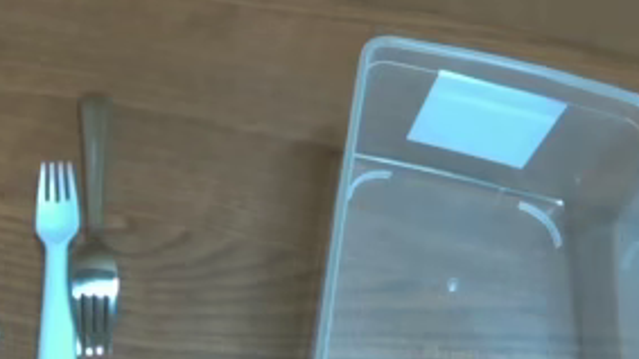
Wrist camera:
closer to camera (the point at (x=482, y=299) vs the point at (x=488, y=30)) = the point at (x=482, y=299)
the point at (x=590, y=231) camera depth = 50.9 centimetres
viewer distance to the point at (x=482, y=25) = 61.8 centimetres
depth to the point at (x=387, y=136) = 49.1 centimetres
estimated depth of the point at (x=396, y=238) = 47.5 centimetres
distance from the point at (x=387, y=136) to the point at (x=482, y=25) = 18.2 centimetres
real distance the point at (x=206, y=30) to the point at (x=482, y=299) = 27.7 centimetres
